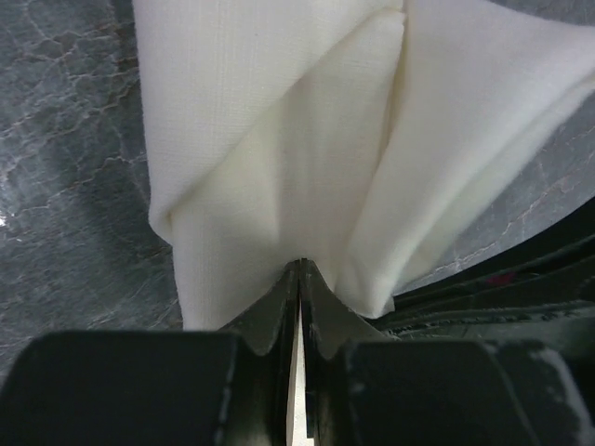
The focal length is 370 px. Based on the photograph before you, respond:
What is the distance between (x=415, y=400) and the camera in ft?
0.101

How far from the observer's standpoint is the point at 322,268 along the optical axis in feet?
0.507

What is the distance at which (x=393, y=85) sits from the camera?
14.5 centimetres

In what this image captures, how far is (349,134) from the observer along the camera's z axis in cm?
14.2

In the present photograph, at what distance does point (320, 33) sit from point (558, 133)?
193mm

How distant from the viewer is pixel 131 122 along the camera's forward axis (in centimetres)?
10.8

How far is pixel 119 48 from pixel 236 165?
0.046m

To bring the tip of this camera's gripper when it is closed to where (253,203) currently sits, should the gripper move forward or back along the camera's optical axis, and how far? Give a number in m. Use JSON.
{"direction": "back", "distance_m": 0.023}

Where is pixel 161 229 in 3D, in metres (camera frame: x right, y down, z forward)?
(-0.046, 0.002, 0.119)

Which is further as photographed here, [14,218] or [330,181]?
[330,181]

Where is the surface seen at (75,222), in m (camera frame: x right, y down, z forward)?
(-0.068, -0.001, 0.109)

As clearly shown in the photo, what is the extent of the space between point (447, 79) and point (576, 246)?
0.075 metres

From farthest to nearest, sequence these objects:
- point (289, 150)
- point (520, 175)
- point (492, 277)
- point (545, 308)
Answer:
point (520, 175) > point (289, 150) > point (492, 277) > point (545, 308)

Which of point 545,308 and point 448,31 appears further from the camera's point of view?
point 448,31

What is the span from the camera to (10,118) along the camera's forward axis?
9.3 cm

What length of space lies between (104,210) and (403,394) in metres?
0.108

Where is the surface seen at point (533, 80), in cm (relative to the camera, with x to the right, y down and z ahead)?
(8.3, -5.2, 13.0)

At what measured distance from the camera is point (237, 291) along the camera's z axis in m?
0.133

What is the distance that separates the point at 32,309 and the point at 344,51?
0.133 meters

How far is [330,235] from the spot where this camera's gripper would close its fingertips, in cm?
1.9

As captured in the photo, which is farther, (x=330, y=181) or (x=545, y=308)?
(x=330, y=181)

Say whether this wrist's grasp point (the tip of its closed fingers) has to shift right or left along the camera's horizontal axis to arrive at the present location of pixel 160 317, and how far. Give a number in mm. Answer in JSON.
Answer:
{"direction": "left", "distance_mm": 50}

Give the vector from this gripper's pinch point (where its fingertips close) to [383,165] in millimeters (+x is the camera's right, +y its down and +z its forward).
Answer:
(35, -43, 1)

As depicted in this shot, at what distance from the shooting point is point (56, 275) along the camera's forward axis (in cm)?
11.1

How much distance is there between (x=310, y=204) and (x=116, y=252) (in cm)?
7.0

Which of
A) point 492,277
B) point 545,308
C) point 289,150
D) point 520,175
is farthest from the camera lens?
point 520,175

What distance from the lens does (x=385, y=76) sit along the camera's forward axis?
0.141 meters
